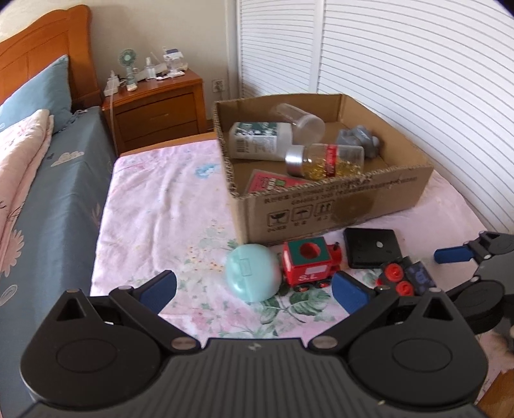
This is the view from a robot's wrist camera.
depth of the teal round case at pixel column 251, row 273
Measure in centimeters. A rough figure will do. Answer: 21 centimeters
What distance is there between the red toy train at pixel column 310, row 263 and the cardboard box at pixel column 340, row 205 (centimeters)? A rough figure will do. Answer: 8 centimeters
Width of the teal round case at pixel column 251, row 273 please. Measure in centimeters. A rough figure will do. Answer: 5 centimeters
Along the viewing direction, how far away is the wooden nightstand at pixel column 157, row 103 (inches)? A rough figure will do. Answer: 36 inches
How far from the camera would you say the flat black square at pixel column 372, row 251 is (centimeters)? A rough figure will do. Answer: 23 centimeters
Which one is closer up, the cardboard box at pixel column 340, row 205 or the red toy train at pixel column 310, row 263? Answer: the red toy train
